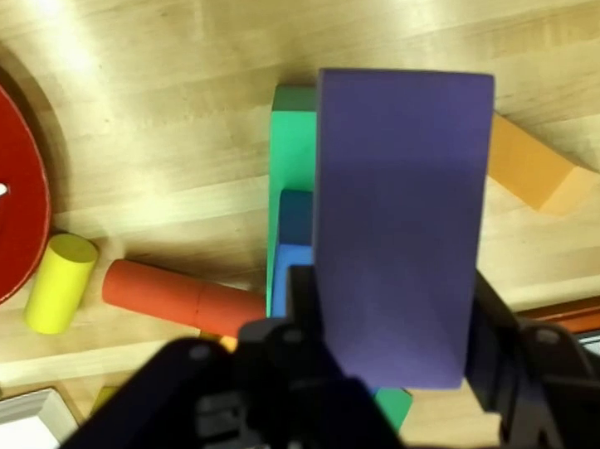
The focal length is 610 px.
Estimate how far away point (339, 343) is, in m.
0.147
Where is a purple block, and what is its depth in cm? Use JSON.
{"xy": [405, 119], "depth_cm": 13.2}
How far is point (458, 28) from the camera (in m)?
0.406
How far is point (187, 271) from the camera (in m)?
0.496
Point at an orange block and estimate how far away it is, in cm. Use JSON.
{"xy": [549, 181], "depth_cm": 40.0}
